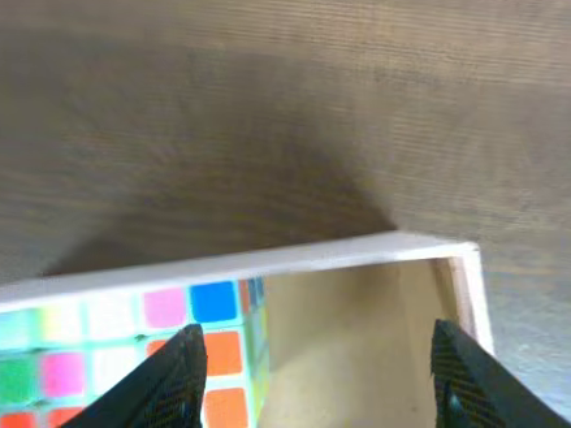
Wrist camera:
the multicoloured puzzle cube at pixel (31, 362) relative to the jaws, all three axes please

left: 3.9 inches / down: 1.8 inches / forward: 1.5 inches

